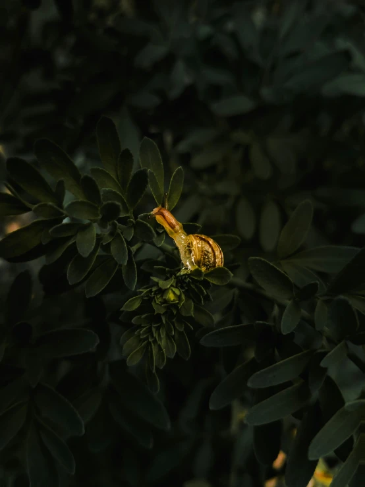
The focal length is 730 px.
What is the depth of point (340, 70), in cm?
39.3
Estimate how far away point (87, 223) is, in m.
0.264
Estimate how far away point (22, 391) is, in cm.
28.7
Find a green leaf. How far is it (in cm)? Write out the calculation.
Position in the image: (325, 257)
Opposite edges: (286, 261), (358, 252)
Size in the image = √((358 − 286)² + (261 − 252)²) = 73 px
True size ≈ 3.0 cm
Distance = focal length × true size / size in the image = 730 × 3.0 / 73 = 30.0 cm
